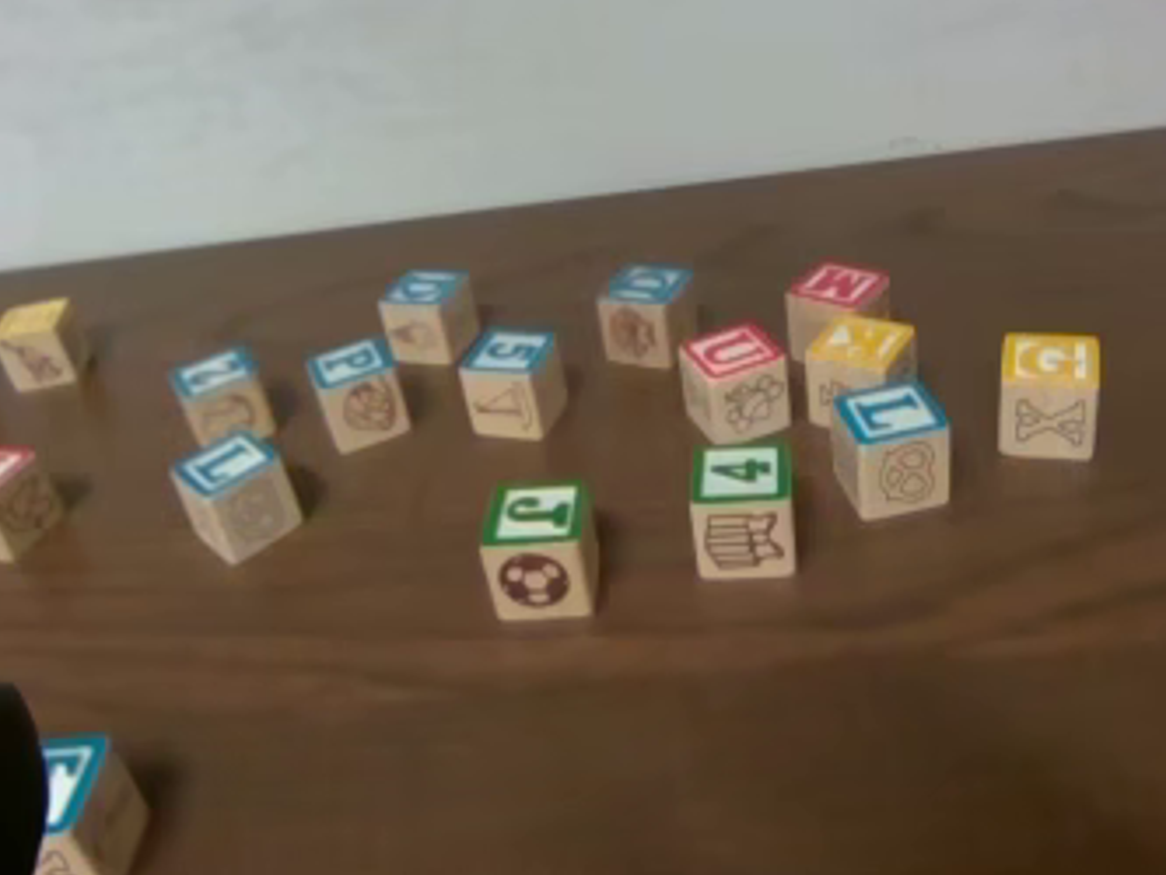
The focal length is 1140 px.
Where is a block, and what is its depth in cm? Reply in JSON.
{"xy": [1048, 362], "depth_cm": 37.2}
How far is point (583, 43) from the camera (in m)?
0.584
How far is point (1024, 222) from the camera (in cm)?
52.6
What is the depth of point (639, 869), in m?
0.271
